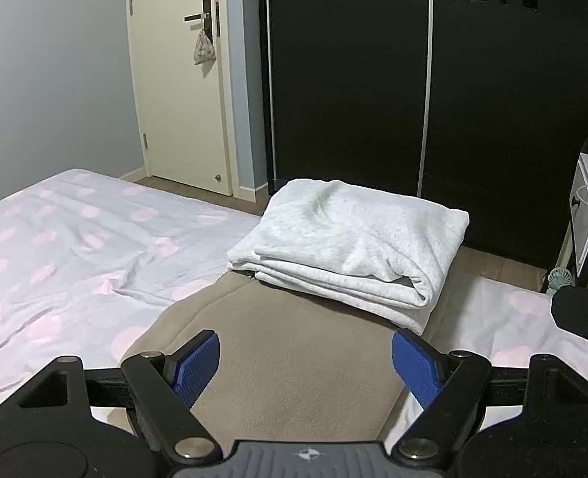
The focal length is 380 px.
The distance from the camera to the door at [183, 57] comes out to 68 in.
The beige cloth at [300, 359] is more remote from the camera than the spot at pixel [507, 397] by 11 in.
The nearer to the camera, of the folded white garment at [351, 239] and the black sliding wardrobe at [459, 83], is the folded white garment.
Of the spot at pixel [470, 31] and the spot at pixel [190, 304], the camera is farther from the spot at pixel [470, 31].
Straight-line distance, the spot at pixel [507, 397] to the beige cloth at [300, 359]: 12 in.
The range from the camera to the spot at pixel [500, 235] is 52 in.
